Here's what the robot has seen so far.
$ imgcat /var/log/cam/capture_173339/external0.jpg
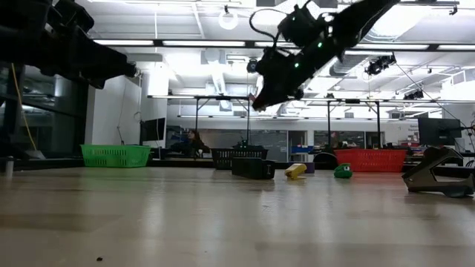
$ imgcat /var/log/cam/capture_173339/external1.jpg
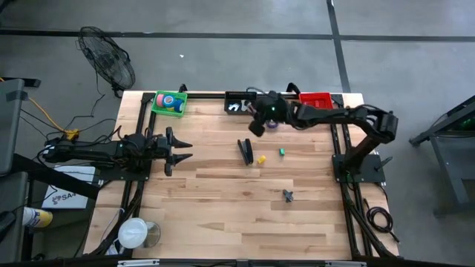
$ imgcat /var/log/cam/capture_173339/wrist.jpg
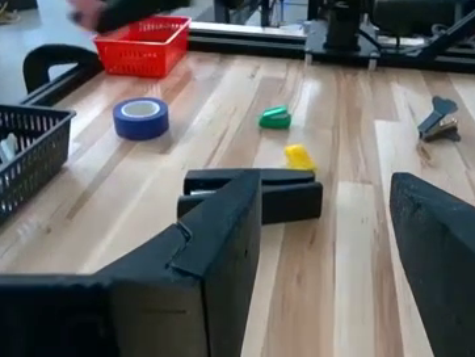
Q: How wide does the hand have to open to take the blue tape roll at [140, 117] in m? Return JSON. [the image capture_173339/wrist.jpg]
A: {"result_m": 0.06}
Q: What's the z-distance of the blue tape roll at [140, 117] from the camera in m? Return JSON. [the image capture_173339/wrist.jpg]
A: {"result_m": 0.48}
